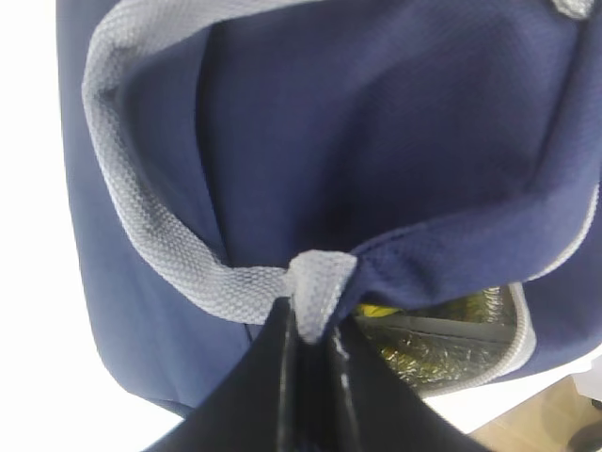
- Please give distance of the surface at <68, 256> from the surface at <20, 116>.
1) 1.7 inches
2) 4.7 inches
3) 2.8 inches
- 3) 2.8 inches
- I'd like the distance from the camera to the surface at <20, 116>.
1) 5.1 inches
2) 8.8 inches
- 2) 8.8 inches
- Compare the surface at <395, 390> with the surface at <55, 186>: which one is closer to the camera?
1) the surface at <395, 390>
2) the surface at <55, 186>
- 1) the surface at <395, 390>
